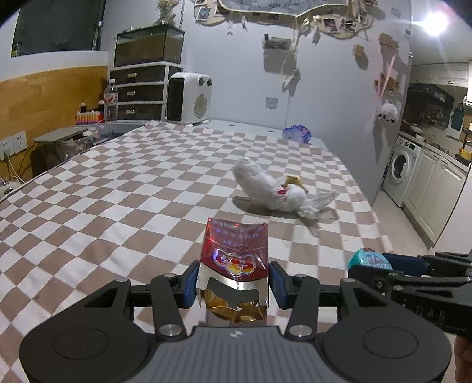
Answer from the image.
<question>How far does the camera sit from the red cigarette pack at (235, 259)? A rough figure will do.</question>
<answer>~0.14 meters.</answer>
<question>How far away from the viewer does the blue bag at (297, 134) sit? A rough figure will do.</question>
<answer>~0.75 meters.</answer>
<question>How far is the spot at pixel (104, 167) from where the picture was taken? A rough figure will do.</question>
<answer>~0.43 meters.</answer>
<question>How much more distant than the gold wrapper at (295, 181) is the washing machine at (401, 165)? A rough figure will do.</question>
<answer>~1.82 meters.</answer>
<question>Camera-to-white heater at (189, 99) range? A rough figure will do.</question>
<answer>~0.75 meters.</answer>
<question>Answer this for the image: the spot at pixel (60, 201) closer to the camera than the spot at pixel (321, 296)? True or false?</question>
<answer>False.</answer>
